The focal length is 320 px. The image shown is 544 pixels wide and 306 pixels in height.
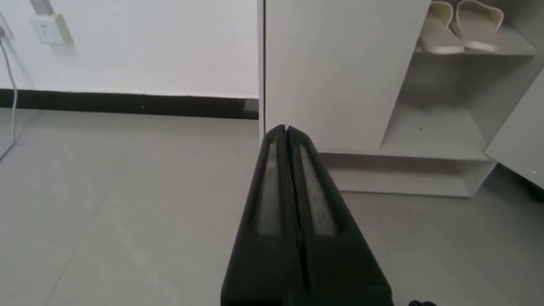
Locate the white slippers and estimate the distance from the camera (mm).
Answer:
(462, 24), 623 mm

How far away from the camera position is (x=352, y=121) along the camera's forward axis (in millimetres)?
646

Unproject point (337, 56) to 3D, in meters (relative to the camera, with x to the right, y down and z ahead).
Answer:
(0.109, -0.163, 0.544)

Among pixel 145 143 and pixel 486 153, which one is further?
pixel 145 143

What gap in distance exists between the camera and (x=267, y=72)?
0.564 metres

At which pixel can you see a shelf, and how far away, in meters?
(525, 46), 0.606 meters

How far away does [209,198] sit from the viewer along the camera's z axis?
0.788m

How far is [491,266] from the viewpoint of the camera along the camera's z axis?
2.288 ft

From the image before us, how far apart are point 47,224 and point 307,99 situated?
66.3 centimetres

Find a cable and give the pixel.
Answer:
[13, 108]

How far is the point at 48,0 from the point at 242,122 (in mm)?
585

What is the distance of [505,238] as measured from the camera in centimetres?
74.2

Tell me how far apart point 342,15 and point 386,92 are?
175mm

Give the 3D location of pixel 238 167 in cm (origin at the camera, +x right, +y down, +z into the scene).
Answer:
(-9.2, 3.9, 85.9)

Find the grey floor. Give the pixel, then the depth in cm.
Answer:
(115, 226), 72.8 cm

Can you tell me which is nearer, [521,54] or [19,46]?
[521,54]

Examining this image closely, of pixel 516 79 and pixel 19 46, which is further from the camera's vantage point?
pixel 19 46

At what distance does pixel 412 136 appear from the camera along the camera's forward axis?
745mm

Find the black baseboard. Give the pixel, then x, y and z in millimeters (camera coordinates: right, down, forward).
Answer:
(95,103), at (-551, -155, 975)

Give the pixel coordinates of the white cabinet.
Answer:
(408, 175)

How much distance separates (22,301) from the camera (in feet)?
2.022

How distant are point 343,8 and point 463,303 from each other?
1.972ft

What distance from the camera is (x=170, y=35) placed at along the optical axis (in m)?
0.820
